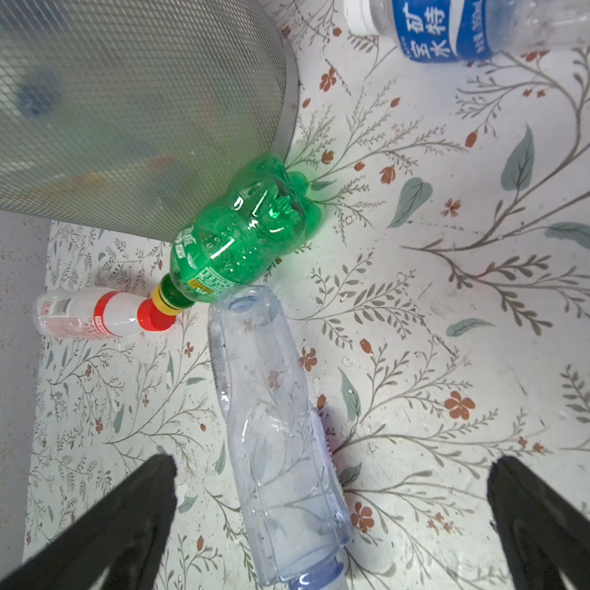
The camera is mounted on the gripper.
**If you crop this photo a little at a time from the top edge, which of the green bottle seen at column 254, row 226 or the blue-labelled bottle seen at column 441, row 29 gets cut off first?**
The blue-labelled bottle

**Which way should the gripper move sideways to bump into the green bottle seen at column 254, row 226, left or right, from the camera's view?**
Left

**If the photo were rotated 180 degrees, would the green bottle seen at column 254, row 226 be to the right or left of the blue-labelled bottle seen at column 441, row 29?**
Right

